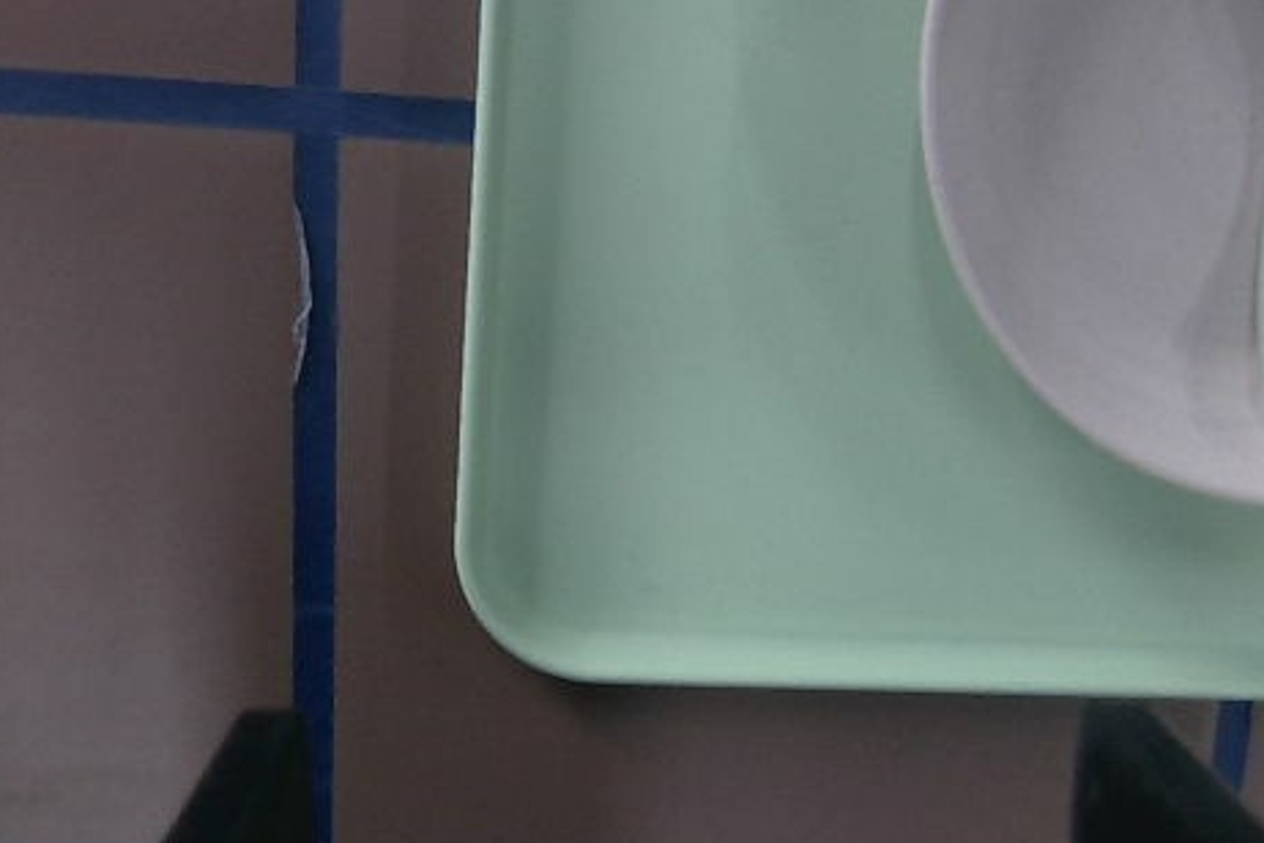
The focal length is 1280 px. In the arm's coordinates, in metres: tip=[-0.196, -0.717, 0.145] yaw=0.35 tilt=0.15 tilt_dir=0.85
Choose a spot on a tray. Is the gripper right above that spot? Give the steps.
Tray: pixel (759, 461)
Going straight down, the gripper lands at: (577, 514)
Error right in the picture ≈ 0.044 m
Error up in the picture ≈ 0.012 m
Picture right, in the arm's axes = (cos(yaw), sin(yaw)) = (cos(0.35), sin(0.35)) = (0.939, 0.343)
Picture up, in the arm's axes = (-sin(yaw), cos(yaw)) = (-0.343, 0.939)
Move = error right · picture right + error up · picture up = 0.044 · (0.939, 0.343) + 0.012 · (-0.343, 0.939) = (0.037, 0.026) m
Goal = tip + move = (-0.196, -0.717) + (0.037, 0.026) = (-0.159, -0.691) m
Distance to move = √(0.037² + 0.026²) = 0.045 m
Lined up (within 0.02 m)? 0.045 ≥ 0.02, so no
